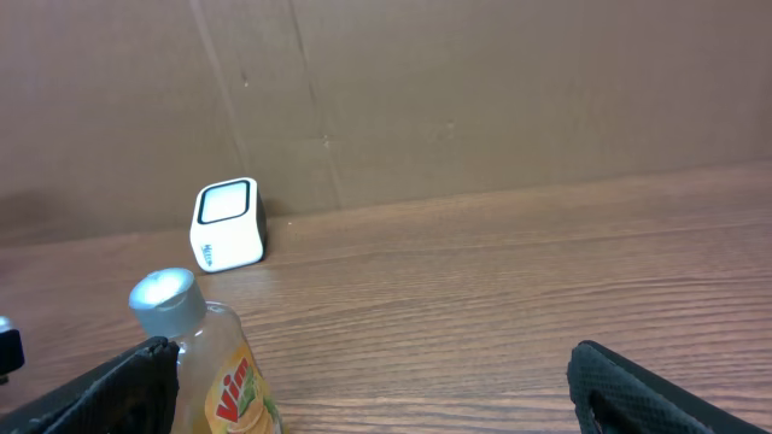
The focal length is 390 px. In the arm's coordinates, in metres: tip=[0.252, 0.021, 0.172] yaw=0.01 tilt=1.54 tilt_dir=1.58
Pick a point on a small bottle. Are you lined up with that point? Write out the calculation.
Small bottle: pixel (226, 405)
Where the gripper would land, going straight down: below the picture
Error right in the picture ≈ -0.103 m
Error up in the picture ≈ 0.074 m
Picture right, in the arm's axes = (cos(yaw), sin(yaw)) = (cos(0.01), sin(0.01)) = (1.000, 0.010)
Picture up, in the arm's axes = (-sin(yaw), cos(yaw)) = (-0.010, 1.000)
Move = error right * picture right + error up * picture up = -0.103 * (1.000, 0.010) + 0.074 * (-0.010, 1.000) = (-0.104, 0.073) m
Goal = tip + move = (0.252, 0.021) + (-0.104, 0.073) = (0.148, 0.094) m
Distance to move = sqrt((-0.104)^2 + 0.073^2) = 0.127 m
Lined up (within 0.02 m)? 0.127 >= 0.02, so no
